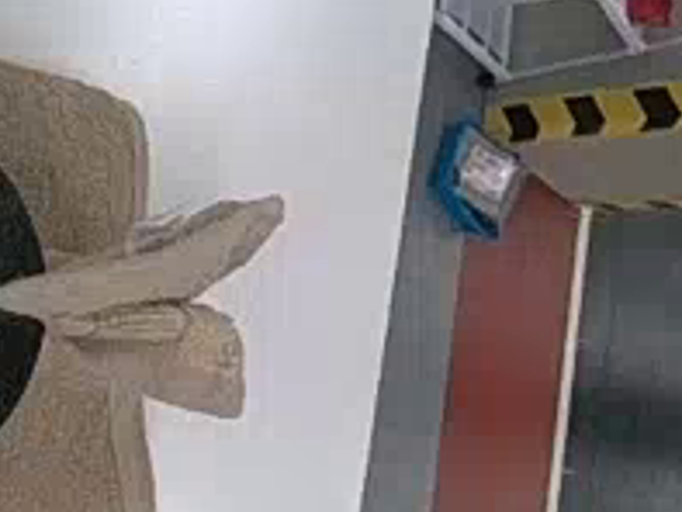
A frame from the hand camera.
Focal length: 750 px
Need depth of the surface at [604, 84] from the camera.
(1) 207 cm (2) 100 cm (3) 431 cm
(1) 207 cm
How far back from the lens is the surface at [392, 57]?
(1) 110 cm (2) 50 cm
(2) 50 cm
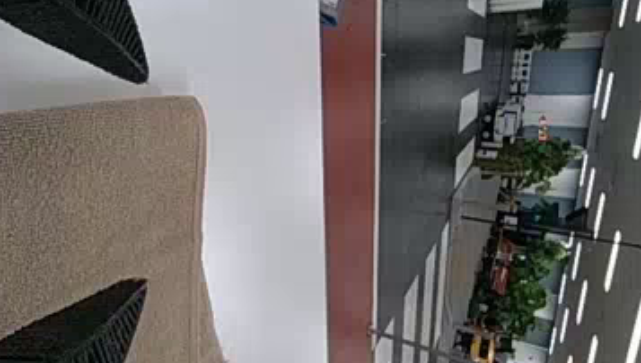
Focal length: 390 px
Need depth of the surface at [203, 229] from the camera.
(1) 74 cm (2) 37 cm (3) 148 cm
(2) 37 cm
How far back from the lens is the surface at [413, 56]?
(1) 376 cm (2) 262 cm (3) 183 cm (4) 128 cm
(1) 376 cm
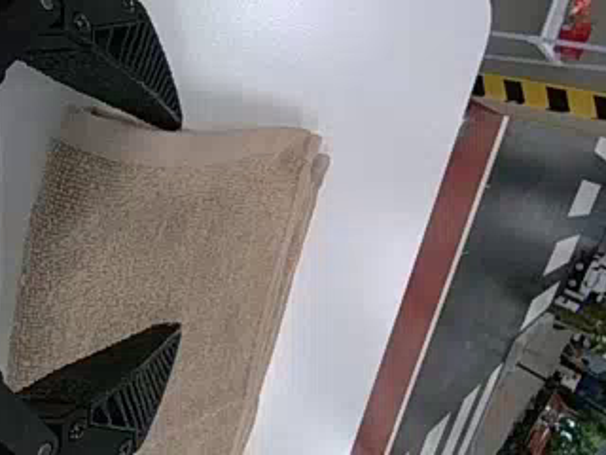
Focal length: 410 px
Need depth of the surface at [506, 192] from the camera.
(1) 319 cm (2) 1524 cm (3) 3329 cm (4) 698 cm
(1) 319 cm
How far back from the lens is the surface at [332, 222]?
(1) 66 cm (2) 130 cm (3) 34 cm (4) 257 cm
(3) 34 cm
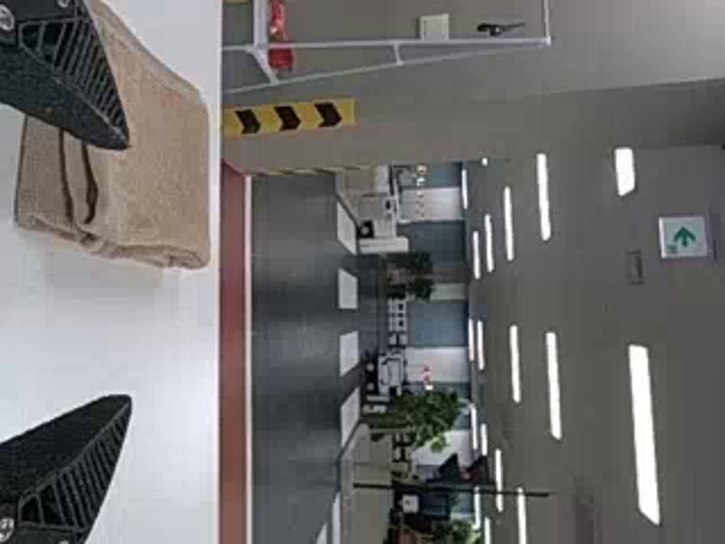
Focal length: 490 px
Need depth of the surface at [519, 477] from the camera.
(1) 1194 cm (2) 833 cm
(2) 833 cm
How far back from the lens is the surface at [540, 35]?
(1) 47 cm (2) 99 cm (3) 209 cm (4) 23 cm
(3) 209 cm
